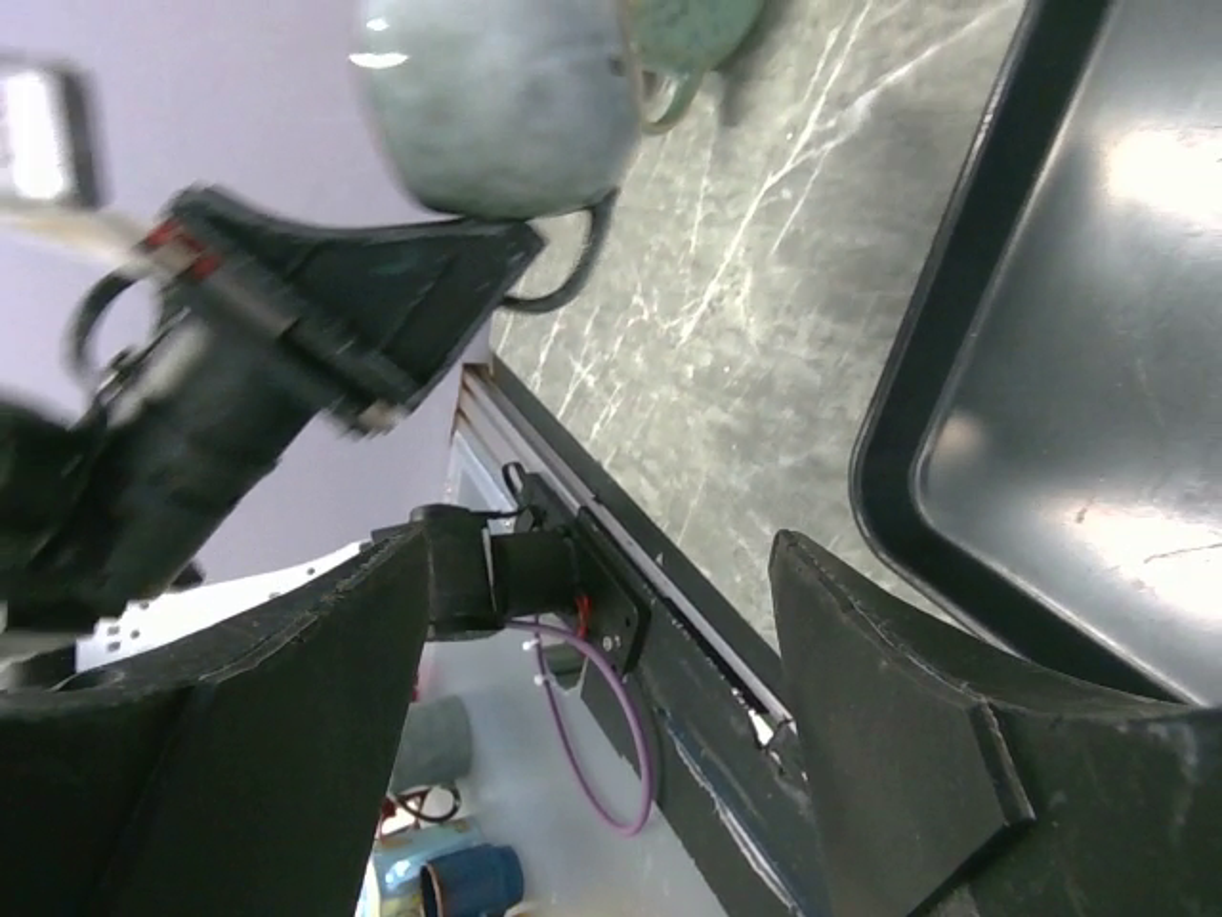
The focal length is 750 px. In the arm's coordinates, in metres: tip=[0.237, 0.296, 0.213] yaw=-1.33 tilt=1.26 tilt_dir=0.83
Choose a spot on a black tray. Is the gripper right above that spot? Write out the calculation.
Black tray: pixel (1037, 463)
Going straight down, the gripper lands at: (1128, 521)
Error right in the image ≈ -0.031 m
Error up in the image ≈ 0.020 m
Image right, in the arm's axes = (cos(yaw), sin(yaw)) = (cos(-1.33), sin(-1.33)) = (0.238, -0.971)
Image up, in the arm's axes = (-sin(yaw), cos(yaw)) = (0.971, 0.238)
Move = error right * image right + error up * image up = -0.031 * (0.238, -0.971) + 0.020 * (0.971, 0.238) = (0.012, 0.035) m
New position = tip + move = (0.237, 0.296) + (0.012, 0.035) = (0.249, 0.331) m
Distance to move = sqrt(0.012^2 + 0.035^2) = 0.037 m
Lined up (within 0.02 m)? 0.037 >= 0.02, so no
